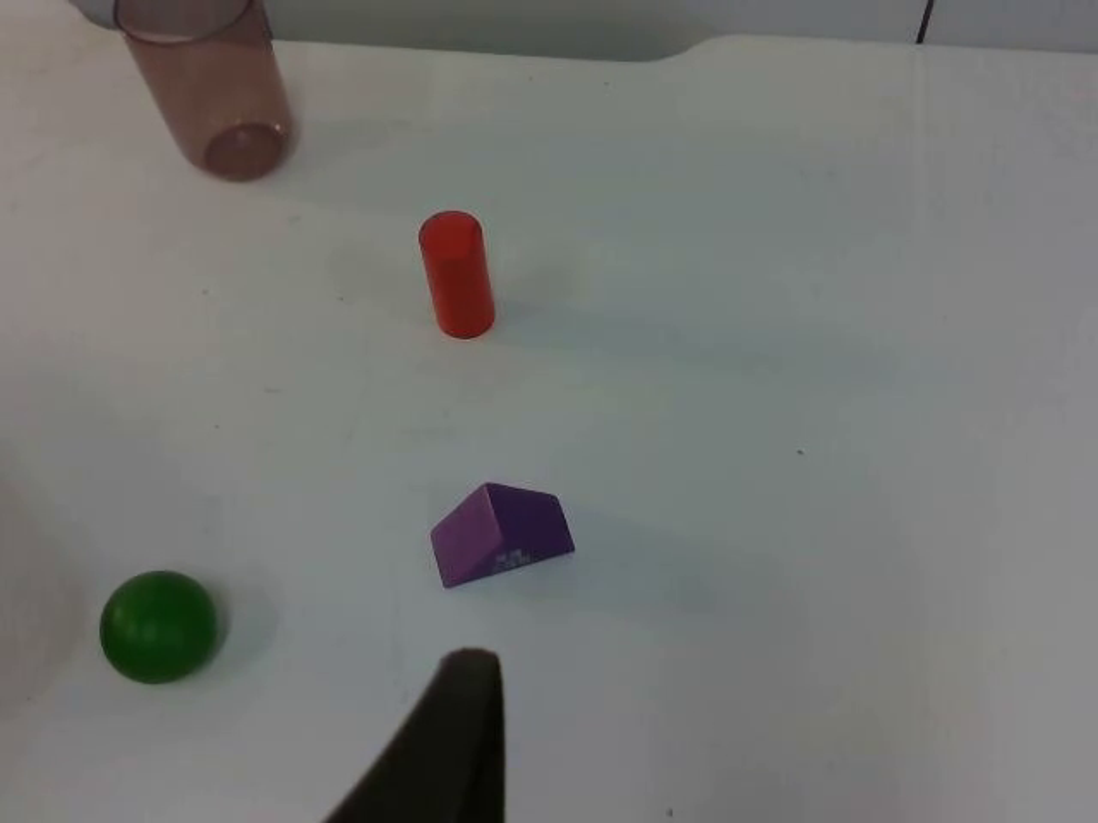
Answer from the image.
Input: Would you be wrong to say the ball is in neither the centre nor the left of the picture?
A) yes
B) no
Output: A
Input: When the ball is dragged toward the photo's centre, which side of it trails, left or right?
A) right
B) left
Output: B
